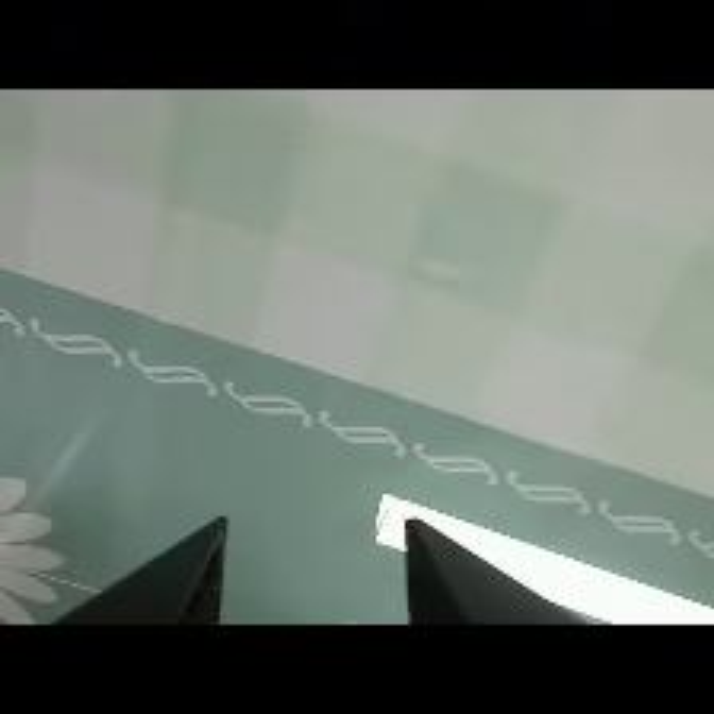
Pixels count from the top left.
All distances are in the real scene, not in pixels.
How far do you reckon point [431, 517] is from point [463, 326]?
It comes to 81 millimetres.

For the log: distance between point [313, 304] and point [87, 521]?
Around 138 millimetres, point to point.

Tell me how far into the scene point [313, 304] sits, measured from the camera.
I'd say 245 millimetres.

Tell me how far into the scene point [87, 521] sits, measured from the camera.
Somewhere near 304 millimetres.

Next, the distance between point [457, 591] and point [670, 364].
Roughly 135 millimetres.

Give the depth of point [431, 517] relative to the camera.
Roughly 282 millimetres from the viewpoint.

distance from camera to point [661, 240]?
Close to 221 millimetres.

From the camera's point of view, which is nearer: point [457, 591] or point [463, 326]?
Going with point [457, 591].

